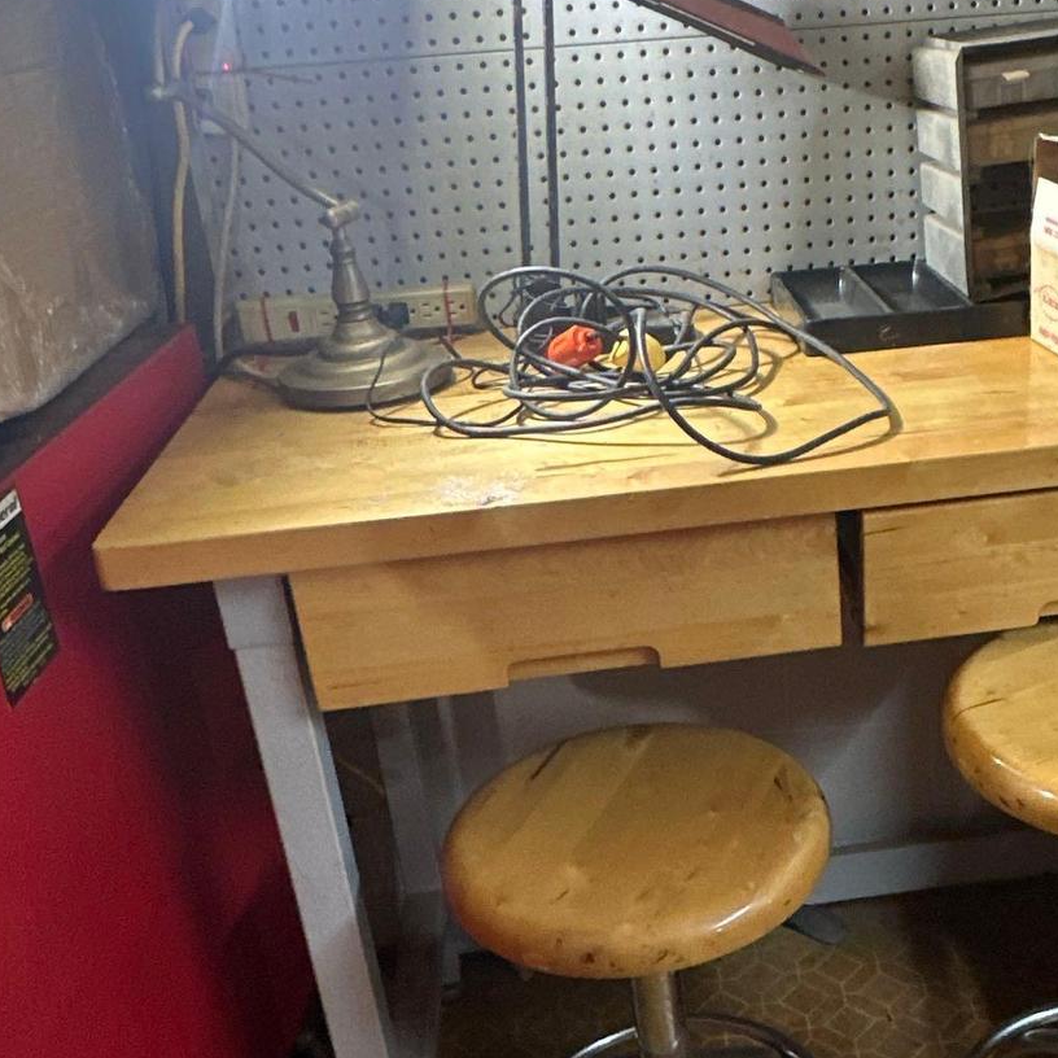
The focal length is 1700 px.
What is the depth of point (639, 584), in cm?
130.4
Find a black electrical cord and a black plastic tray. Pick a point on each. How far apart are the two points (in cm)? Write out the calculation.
Black electrical cord: pixel (638, 361), depth ≈ 149.6 cm
Black plastic tray: pixel (892, 307), depth ≈ 160.9 cm
Difference across the image ≈ 24.1 cm
Depth difference = 160.9 - 149.6 = 11.3 cm
Straight-line distance = √(difference across the image² + depth difference²) = √(24.1² + 11.3²) = 26.6 cm
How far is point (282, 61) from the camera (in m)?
1.64
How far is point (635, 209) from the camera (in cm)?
172.6
